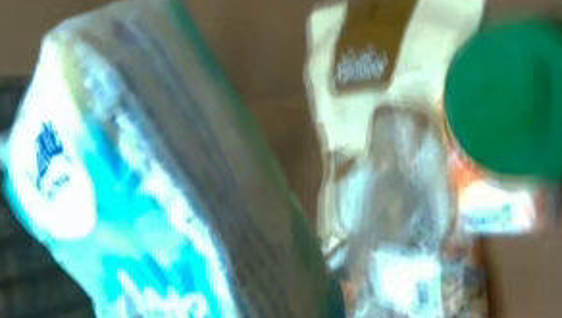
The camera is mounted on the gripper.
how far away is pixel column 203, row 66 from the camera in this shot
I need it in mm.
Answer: approx. 101 mm
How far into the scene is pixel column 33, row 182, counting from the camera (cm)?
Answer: approx. 9.8 cm
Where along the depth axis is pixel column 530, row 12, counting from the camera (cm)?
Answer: approx. 31.7 cm
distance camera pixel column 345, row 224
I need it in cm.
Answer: approx. 44.2 cm
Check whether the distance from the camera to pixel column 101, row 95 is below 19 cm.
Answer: yes
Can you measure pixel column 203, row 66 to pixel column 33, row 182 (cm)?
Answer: approx. 3.2 cm
